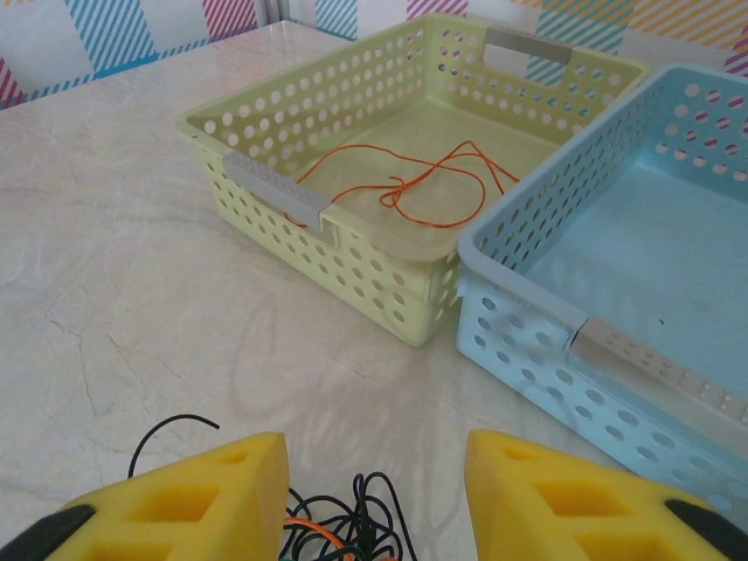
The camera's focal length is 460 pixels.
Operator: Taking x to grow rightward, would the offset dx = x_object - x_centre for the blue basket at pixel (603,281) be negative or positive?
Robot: positive
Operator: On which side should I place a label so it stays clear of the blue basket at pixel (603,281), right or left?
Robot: left
